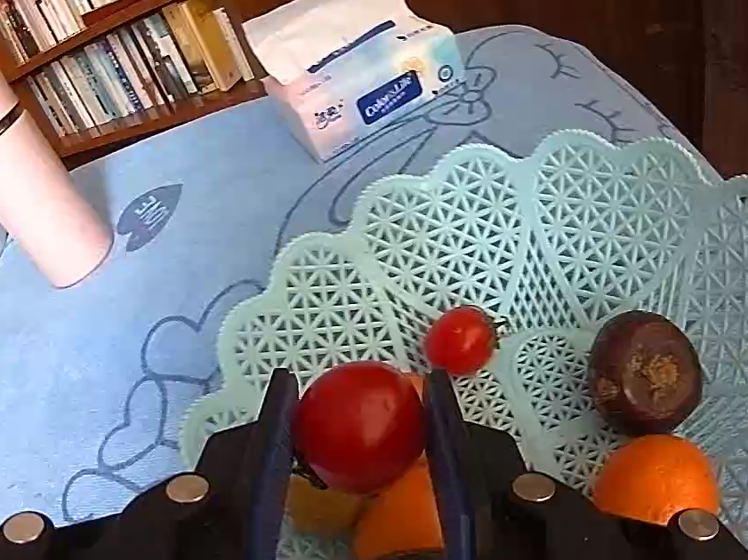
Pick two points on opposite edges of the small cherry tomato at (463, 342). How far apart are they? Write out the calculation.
Physical size: about 2.5 cm
Endpoints: (430, 325), (491, 356)
Apparent size = sqrt((491 - 430)^2 + (356 - 325)^2) = 68 px
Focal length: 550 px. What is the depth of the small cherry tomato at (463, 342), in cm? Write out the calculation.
Distance from the camera = focal length * physical size / apparent size = 550 * 2.5 / 68 = 20.2 cm
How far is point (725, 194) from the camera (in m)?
0.159
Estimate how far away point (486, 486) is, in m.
0.079
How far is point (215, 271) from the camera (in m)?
0.315
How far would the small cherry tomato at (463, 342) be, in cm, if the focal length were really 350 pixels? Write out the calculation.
Distance from the camera = focal length * physical size / apparent size = 350 * 2.5 / 68 = 12.9 cm
